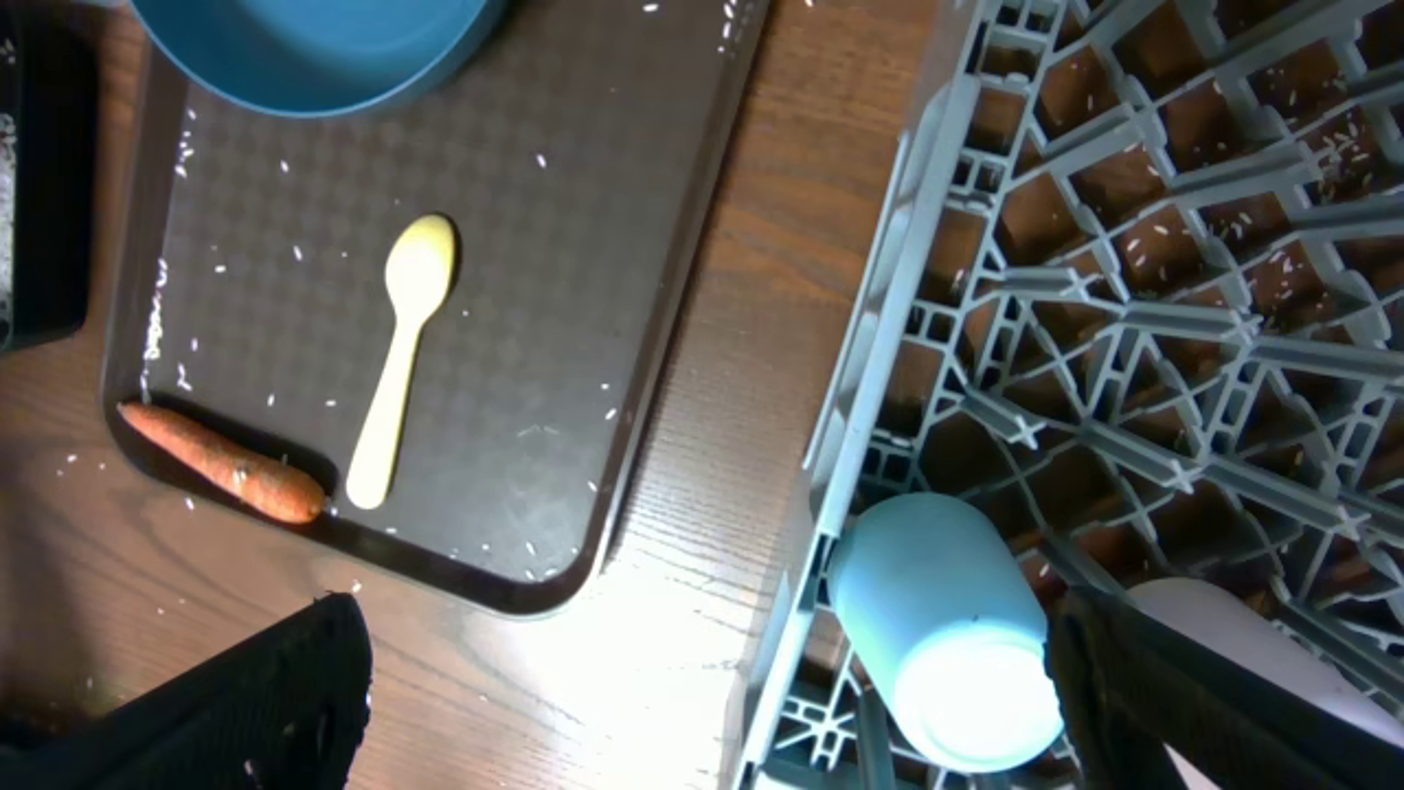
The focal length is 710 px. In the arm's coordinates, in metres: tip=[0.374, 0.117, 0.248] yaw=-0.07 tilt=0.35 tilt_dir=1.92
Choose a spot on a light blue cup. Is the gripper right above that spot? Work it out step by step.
Light blue cup: pixel (944, 622)
Spot straight below the gripper: (775, 408)
Offset right in the image ≈ 0.059 m
Offset up in the image ≈ -0.050 m
Image right, in the arm's axes = (cos(yaw), sin(yaw)) = (cos(-0.07), sin(-0.07)) = (0.998, -0.070)
Image up, in the arm's axes = (-sin(yaw), cos(yaw)) = (0.070, 0.998)
Move = offset right × image right + offset up × image up = 0.059 × (0.998, -0.070) + (-0.050) × (0.070, 0.998) = (0.055, -0.054) m
Goal = tip + move = (0.374, 0.117) + (0.055, -0.054) = (0.429, 0.063) m
Distance to move = √(0.055² + (-0.054)²) = 0.077 m
Lined up (within 0.02 m)? 0.077 ≥ 0.02, so no
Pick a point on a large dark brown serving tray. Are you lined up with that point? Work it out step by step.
Large dark brown serving tray: pixel (562, 145)
Spot straight below the gripper: (775, 408)
Offset right in the image ≈ -0.105 m
Offset up in the image ≈ 0.126 m
Image right, in the arm's axes = (cos(yaw), sin(yaw)) = (cos(-0.07), sin(-0.07)) = (0.998, -0.070)
Image up, in the arm's axes = (-sin(yaw), cos(yaw)) = (0.070, 0.998)
Move = offset right × image right + offset up × image up = -0.105 × (0.998, -0.070) + 0.126 × (0.070, 0.998) = (-0.096, 0.133) m
Goal = tip + move = (0.374, 0.117) + (-0.096, 0.133) = (0.278, 0.250) m
Distance to move = √((-0.096)² + 0.133²) = 0.164 m
Lined up (within 0.02 m)? 0.164 ≥ 0.02, so no
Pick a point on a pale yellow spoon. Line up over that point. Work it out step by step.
Pale yellow spoon: pixel (422, 255)
Spot straight below the gripper: (775, 408)
Offset right in the image ≈ -0.178 m
Offset up in the image ≈ 0.074 m
Image right, in the arm's axes = (cos(yaw), sin(yaw)) = (cos(-0.07), sin(-0.07)) = (0.998, -0.070)
Image up, in the arm's axes = (-sin(yaw), cos(yaw)) = (0.070, 0.998)
Move = offset right × image right + offset up × image up = -0.178 × (0.998, -0.070) + 0.074 × (0.070, 0.998) = (-0.172, 0.086) m
Goal = tip + move = (0.374, 0.117) + (-0.172, 0.086) = (0.202, 0.203) m
Distance to move = √((-0.172)² + 0.086²) = 0.192 m
Lined up before moving (within 0.02 m)? 0.192 ≥ 0.02, so no
